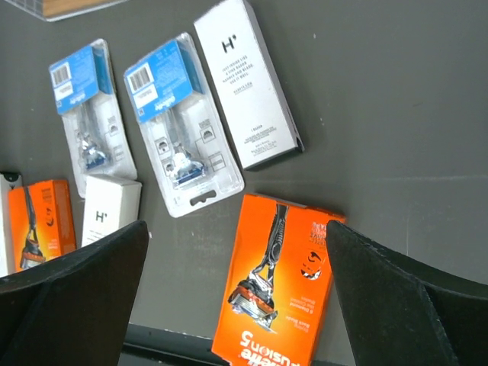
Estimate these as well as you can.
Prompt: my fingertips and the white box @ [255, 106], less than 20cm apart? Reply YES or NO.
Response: YES

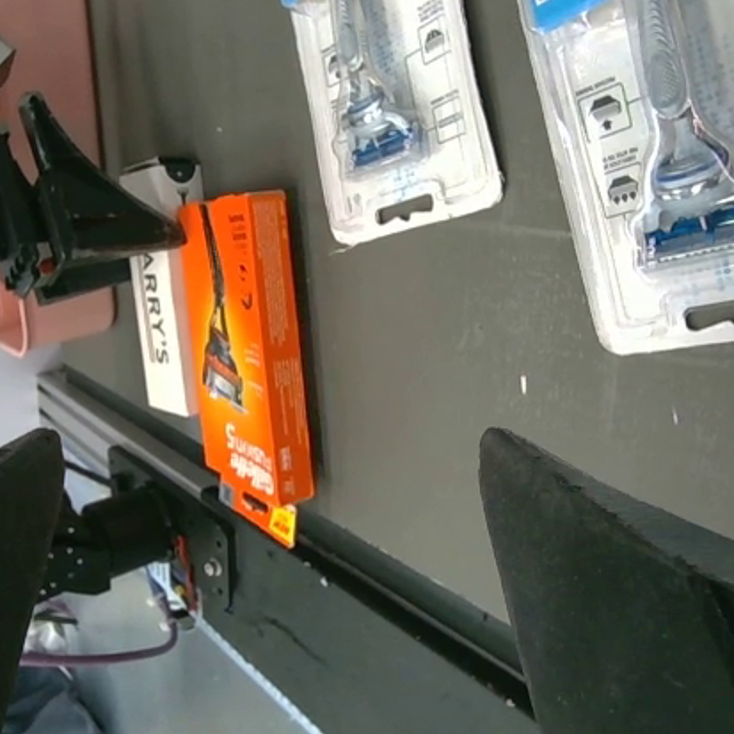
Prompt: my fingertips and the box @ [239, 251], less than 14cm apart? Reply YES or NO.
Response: NO

